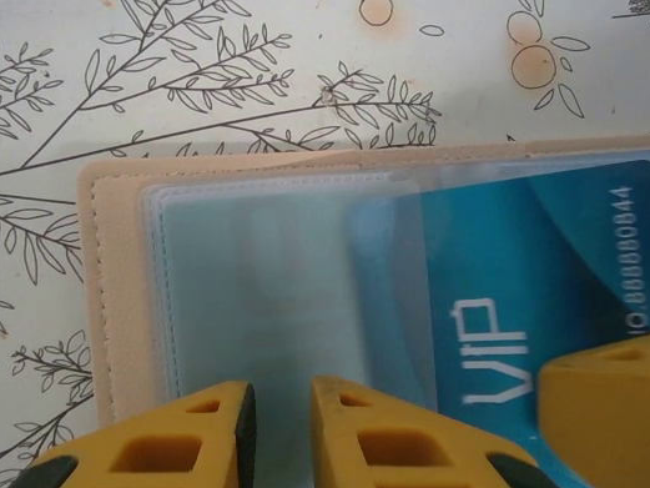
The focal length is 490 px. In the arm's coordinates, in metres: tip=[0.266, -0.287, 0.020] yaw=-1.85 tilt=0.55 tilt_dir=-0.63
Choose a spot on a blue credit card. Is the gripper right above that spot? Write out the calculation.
Blue credit card: pixel (520, 272)
Spot straight below the gripper: (274, 393)
Error right in the picture ~ 0.051 m
Error up in the picture ~ 0.023 m
Picture right, in the arm's axes = (cos(yaw), sin(yaw)) = (cos(-1.85), sin(-1.85)) = (-0.276, -0.961)
Picture up, in the arm's axes = (-sin(yaw), cos(yaw)) = (0.961, -0.276)
Move = error right * picture right + error up * picture up = 0.051 * (-0.276, -0.961) + 0.023 * (0.961, -0.276) = (0.008, -0.055) m
Goal = tip + move = (0.266, -0.287) + (0.008, -0.055) = (0.274, -0.342) m
Length of the move = sqrt(0.008**2 + (-0.055)**2) = 0.056 m
Lined up (within 0.02 m)? 0.056 >= 0.02, so no
